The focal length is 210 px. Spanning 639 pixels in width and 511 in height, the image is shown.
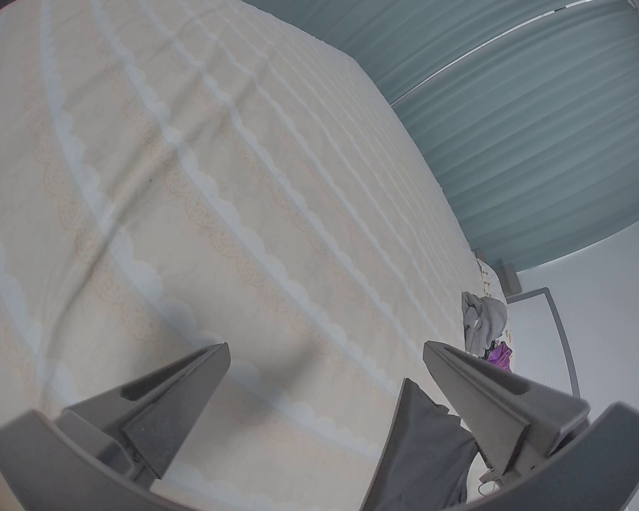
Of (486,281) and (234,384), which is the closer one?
(234,384)

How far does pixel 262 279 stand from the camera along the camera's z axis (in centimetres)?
16.0

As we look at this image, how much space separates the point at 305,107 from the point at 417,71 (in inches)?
51.39

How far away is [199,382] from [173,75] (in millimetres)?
258

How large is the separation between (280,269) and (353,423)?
0.528 ft

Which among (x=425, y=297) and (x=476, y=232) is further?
(x=476, y=232)

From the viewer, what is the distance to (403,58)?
951mm

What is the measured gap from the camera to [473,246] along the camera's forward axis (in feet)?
4.86

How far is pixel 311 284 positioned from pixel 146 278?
130mm

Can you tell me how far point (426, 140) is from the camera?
1215 mm

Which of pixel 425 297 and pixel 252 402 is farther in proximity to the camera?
pixel 425 297

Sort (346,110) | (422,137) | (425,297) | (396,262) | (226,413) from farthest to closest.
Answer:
1. (422,137)
2. (346,110)
3. (425,297)
4. (396,262)
5. (226,413)

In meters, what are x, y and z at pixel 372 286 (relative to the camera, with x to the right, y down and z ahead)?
(0.066, 0.038, 0.259)

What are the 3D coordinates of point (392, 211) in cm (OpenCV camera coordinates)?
(13.7, -8.3, 38.2)

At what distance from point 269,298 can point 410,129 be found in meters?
1.53

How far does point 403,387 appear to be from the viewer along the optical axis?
0.779 feet

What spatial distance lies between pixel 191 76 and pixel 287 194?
6.64 inches

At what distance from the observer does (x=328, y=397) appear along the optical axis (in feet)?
0.53

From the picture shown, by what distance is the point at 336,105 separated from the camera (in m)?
0.38

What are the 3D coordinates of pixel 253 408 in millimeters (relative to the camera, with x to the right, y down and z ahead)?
(-44, 102, 120)

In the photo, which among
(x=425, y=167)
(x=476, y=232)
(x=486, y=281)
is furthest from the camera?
(x=476, y=232)

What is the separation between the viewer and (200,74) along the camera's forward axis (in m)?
0.17

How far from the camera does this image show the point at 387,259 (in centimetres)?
30.6
